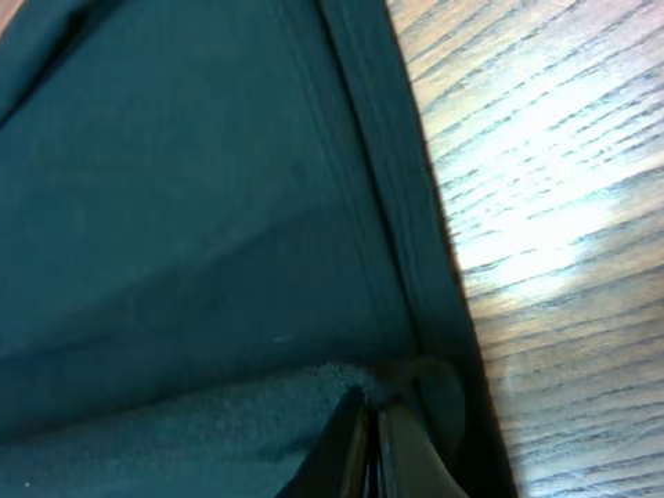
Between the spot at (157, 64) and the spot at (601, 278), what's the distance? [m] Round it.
About 0.22 m
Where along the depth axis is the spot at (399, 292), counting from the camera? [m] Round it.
About 0.17 m
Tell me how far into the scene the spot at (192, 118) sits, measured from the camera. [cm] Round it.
About 22 cm
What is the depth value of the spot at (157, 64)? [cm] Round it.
About 23 cm
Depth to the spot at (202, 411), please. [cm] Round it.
About 22 cm
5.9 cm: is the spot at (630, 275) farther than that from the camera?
Yes
